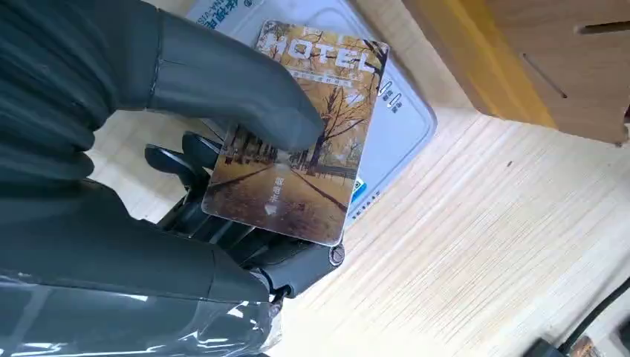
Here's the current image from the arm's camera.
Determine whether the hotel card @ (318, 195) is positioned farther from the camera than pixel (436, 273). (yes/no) No
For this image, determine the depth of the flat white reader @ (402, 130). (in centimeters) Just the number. 17.6
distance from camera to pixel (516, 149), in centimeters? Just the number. 23.1
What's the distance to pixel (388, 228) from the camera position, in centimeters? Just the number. 22.4
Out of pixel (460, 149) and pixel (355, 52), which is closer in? pixel (355, 52)
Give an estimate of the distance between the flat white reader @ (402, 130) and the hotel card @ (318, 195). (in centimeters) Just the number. 7.8
